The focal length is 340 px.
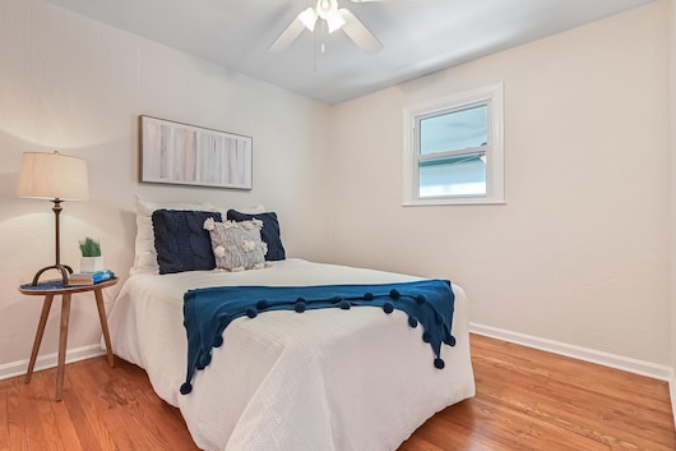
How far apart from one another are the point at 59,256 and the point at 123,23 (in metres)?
1.69

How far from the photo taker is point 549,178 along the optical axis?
2.71 meters

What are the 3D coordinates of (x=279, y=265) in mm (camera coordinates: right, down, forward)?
(-467, 308, 2672)

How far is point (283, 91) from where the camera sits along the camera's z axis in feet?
11.8

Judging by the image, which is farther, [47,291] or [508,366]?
[508,366]

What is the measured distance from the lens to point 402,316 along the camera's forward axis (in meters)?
1.54

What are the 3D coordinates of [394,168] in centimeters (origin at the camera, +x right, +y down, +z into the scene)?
(57, -60, 359)

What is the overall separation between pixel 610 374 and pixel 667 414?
0.47 meters

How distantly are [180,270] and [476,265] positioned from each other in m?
2.39

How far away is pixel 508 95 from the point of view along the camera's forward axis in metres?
2.89

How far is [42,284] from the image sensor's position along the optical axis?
1.88 metres

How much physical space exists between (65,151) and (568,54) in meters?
3.62

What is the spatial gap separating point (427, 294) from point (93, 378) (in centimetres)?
203

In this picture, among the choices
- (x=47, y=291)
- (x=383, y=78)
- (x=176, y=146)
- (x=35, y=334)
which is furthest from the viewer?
(x=383, y=78)

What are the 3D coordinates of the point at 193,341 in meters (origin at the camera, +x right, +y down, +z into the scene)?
(-0.65, 0.51, 1.48)

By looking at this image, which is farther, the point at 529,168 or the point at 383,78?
the point at 383,78

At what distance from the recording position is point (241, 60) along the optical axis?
2931 mm

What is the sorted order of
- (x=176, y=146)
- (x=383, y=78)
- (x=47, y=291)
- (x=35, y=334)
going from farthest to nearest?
(x=383, y=78), (x=176, y=146), (x=35, y=334), (x=47, y=291)

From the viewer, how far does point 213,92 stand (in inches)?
117

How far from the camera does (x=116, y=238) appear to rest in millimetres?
2415

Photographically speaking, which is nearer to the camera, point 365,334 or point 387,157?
point 365,334

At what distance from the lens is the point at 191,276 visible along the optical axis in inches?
84.0

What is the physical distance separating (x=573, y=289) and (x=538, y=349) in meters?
0.52
